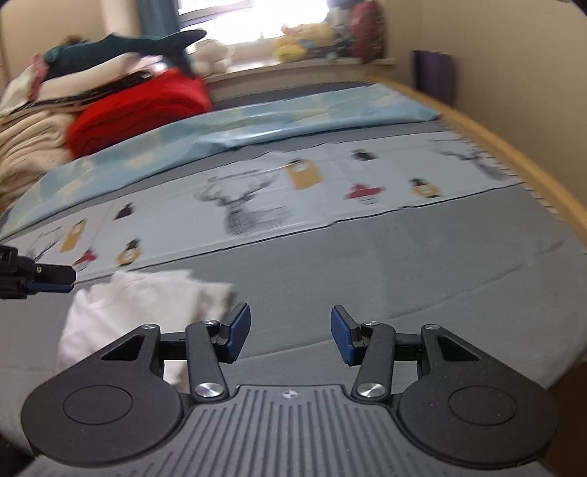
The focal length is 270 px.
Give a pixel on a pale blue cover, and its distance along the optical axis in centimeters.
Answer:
(256, 124), 84.9 centimeters

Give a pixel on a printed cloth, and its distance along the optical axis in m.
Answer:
(256, 198), 0.557 m

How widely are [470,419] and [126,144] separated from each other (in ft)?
3.523

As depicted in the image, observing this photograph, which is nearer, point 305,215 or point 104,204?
point 305,215

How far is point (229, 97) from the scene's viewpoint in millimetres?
1266

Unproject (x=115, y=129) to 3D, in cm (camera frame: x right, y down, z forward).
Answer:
(-64.2, -42.6, 77.8)

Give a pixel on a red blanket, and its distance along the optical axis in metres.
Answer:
(139, 110), 0.759 metres

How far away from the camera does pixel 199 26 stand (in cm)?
155.5

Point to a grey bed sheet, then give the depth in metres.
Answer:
(403,279), 0.368 metres

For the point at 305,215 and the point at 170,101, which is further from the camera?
the point at 170,101

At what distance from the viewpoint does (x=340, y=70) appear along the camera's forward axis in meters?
1.252

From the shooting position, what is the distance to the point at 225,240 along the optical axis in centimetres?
47.3

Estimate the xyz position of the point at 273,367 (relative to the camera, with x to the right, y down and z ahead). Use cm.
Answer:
(-2.3, 14.1, 30.0)

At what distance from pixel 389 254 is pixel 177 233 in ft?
1.280

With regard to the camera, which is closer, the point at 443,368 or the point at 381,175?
the point at 443,368

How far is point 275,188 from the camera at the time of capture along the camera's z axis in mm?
574

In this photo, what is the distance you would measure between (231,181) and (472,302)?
0.548 metres

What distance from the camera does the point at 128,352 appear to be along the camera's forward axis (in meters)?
0.075

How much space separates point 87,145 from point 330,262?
1.006 meters

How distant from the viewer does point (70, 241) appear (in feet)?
1.800

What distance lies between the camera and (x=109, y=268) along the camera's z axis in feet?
1.500
